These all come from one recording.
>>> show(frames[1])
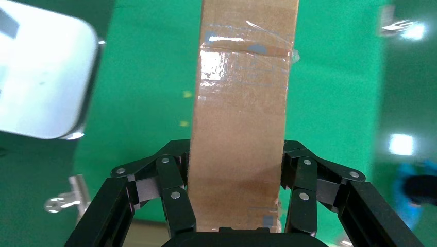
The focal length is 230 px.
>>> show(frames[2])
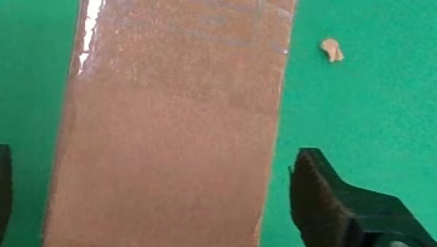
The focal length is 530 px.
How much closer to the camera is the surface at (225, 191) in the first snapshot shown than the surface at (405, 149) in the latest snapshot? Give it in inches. 9.8 in.
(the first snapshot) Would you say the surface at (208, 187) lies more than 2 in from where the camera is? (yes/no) Yes.
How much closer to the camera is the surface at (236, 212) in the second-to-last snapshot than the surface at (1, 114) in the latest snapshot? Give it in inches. 7.9 in.
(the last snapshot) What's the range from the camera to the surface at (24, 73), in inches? 13.0 in.
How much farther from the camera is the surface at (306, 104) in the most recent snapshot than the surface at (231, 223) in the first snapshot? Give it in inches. 9.4 in.
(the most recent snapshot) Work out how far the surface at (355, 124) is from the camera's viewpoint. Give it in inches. 14.5 in.
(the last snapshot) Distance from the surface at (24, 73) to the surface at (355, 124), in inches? 8.6 in.
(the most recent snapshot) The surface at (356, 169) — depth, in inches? 14.4 in.
